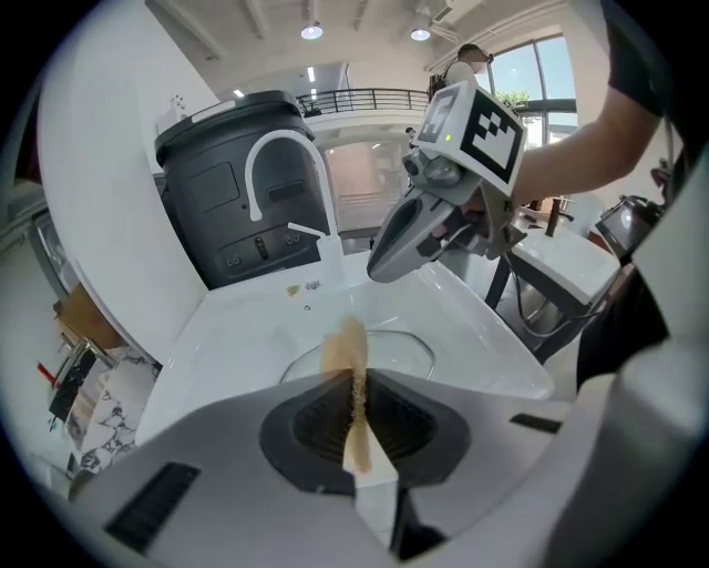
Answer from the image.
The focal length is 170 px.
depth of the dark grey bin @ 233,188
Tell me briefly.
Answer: Seen from the camera, the dark grey bin @ 233,188 lies at a depth of 41.6 centimeters.
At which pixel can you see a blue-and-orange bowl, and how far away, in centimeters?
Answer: I can't spot any blue-and-orange bowl.
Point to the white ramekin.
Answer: I'd need a view that shows the white ramekin, and this one doesn't.
